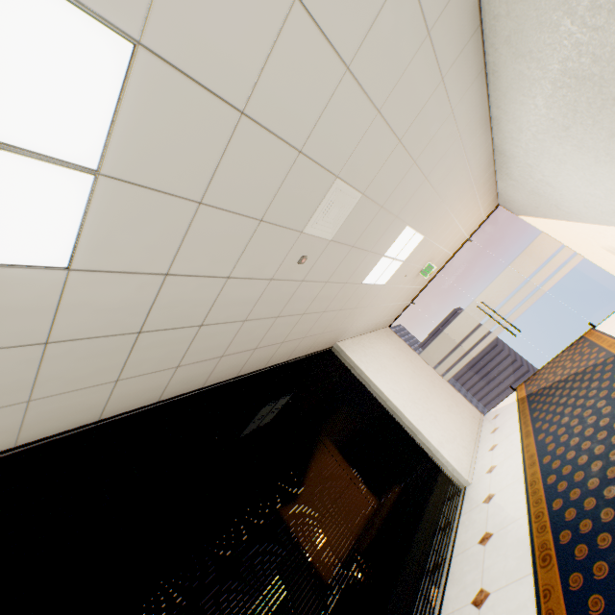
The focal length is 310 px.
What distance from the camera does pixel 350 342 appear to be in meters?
6.15

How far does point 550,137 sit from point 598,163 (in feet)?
1.59

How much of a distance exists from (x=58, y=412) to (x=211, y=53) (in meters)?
2.34

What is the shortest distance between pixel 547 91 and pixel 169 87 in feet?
9.33

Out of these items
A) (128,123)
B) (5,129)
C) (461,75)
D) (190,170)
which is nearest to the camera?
(5,129)

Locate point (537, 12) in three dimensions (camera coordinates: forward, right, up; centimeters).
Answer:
(184, 138, 177)

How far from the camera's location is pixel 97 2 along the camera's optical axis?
3.12ft

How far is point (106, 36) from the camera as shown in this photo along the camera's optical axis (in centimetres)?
101

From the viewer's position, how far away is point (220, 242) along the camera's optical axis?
200cm

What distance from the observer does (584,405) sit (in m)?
3.87

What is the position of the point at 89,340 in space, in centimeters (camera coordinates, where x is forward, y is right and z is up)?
(185, -131, -20)

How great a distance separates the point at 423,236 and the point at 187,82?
426 cm

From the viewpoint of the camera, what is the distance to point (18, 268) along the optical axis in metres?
1.32

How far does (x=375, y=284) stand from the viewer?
4.90 metres

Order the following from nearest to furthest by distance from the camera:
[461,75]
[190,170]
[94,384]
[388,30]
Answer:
[190,170], [388,30], [94,384], [461,75]

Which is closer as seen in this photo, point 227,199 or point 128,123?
point 128,123

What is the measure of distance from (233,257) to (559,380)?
5906mm

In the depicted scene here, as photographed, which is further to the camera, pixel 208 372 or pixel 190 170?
pixel 208 372

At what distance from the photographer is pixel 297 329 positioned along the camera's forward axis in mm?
3977

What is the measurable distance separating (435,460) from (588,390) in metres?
2.31

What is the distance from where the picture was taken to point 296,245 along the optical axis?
103 inches

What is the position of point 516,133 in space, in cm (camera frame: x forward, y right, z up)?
(337, 229, 191)

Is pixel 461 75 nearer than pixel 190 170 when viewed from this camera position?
No
